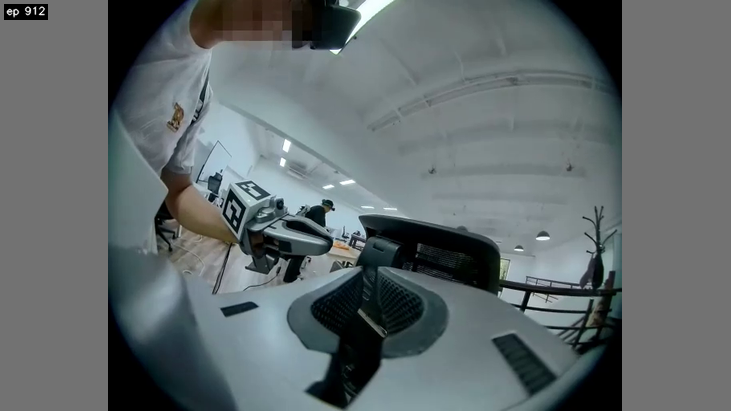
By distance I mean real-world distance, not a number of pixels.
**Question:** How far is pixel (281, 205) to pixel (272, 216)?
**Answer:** About 3.3 centimeters.

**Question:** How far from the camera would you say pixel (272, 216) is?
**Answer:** About 18.2 centimeters.

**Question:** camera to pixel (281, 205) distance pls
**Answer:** About 20.7 centimeters.

